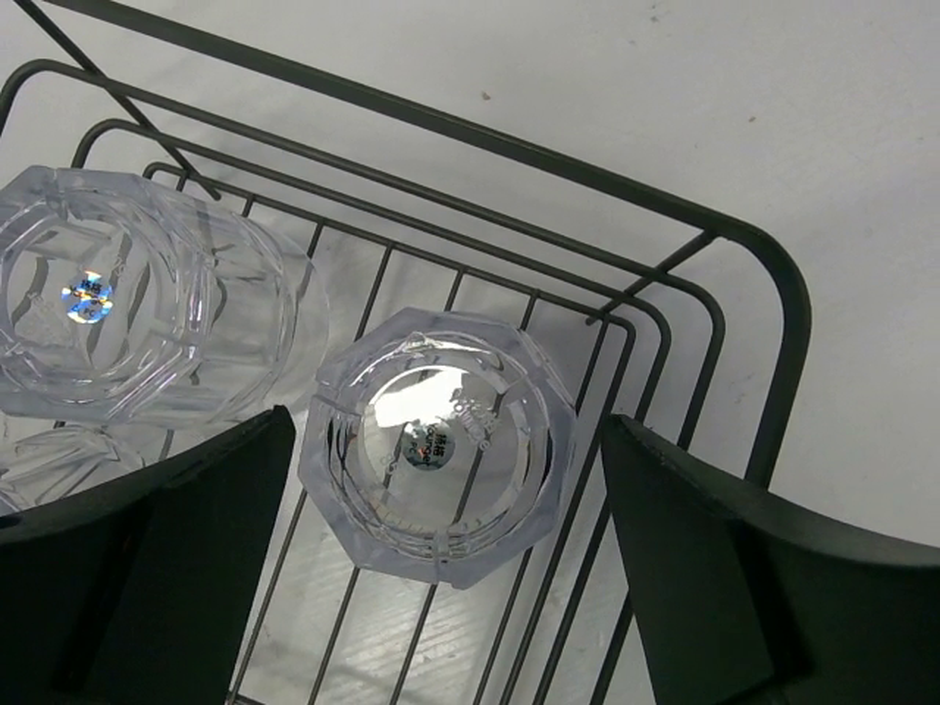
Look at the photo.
<question>How far is the dish rack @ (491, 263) laterally from where the fingertips are (millimeters)? Leave out the unit. Positive means right.</question>
<answer>15</answer>
<question>How much further along its pointing direction must the tool tip go to reach the level of the dish rack (millimeters)? Leave out the unit.</question>
<answer>108</answer>
